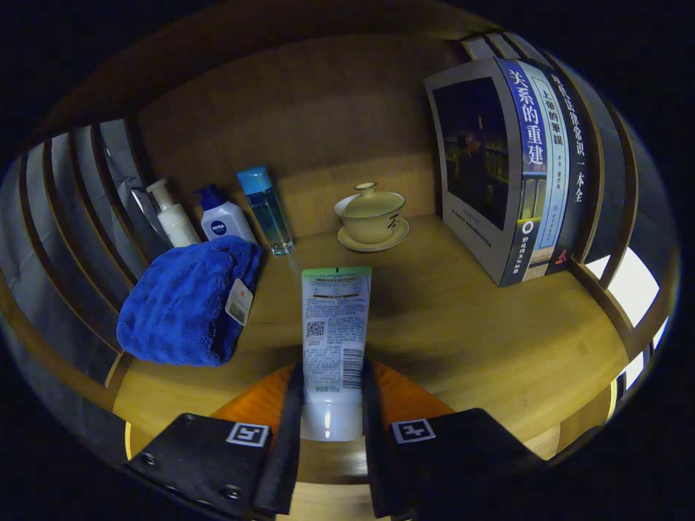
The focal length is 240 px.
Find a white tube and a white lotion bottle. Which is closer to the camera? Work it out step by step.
White tube: at (341, 428), depth ≈ 10.6 cm
White lotion bottle: at (225, 223), depth ≈ 34.4 cm
Comparison: 10.6 < 34.4
Answer: white tube
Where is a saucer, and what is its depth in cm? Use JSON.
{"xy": [360, 247], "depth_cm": 34.1}
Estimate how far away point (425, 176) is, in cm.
32.8
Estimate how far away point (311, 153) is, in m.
0.310
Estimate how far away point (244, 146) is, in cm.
29.9
